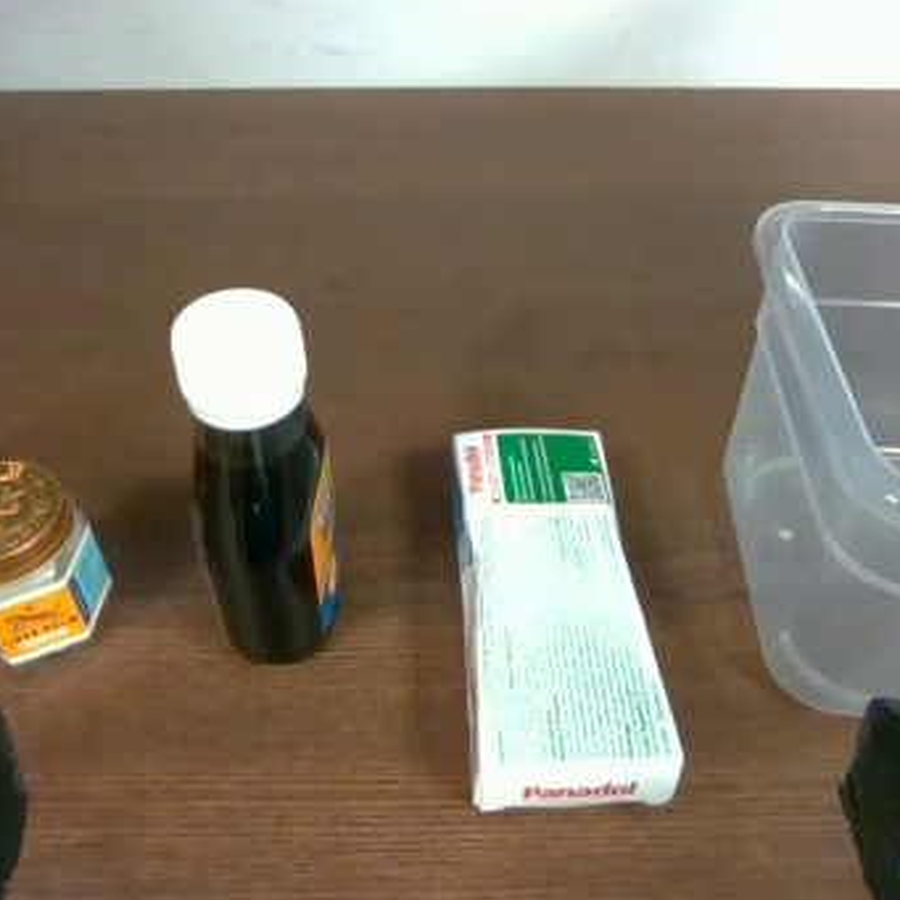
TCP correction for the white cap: 4.7cm left and 0.8cm up.
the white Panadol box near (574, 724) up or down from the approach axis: Down.
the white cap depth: 19.6cm.
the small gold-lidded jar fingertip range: 17.6cm.
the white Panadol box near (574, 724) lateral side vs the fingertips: Right.
